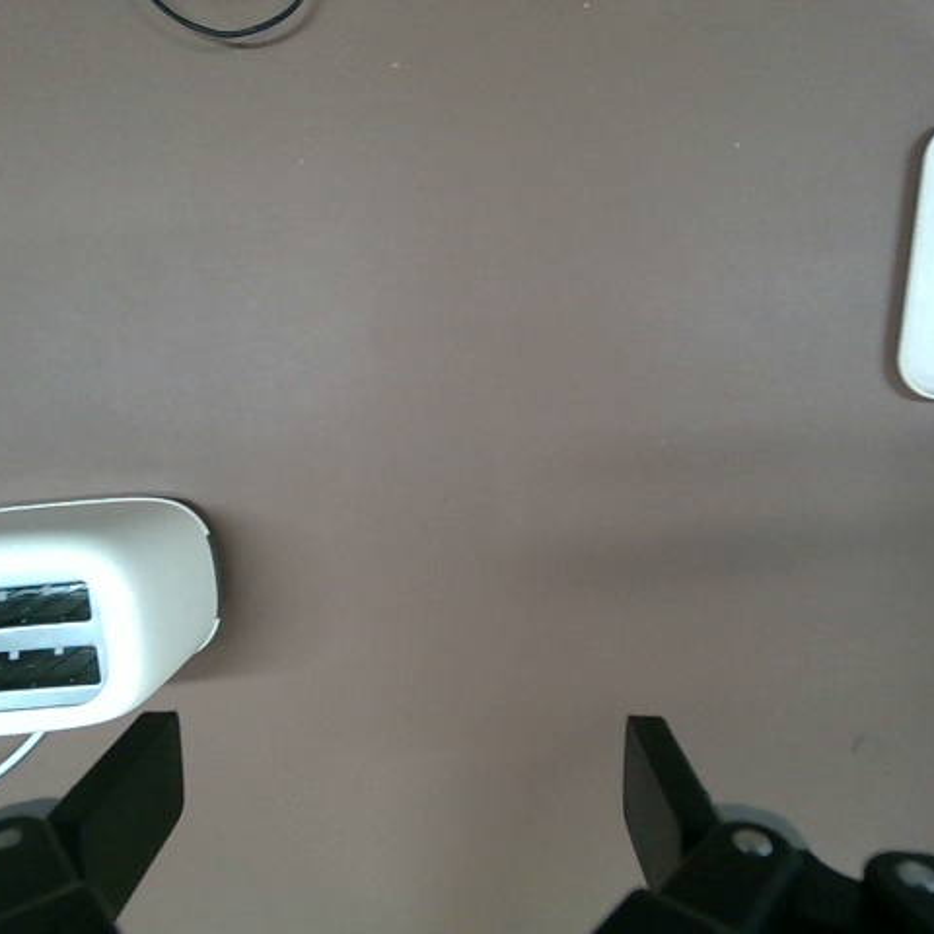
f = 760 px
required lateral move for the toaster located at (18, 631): Left
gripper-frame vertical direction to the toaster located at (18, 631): Down
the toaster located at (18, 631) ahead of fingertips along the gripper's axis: 335 mm
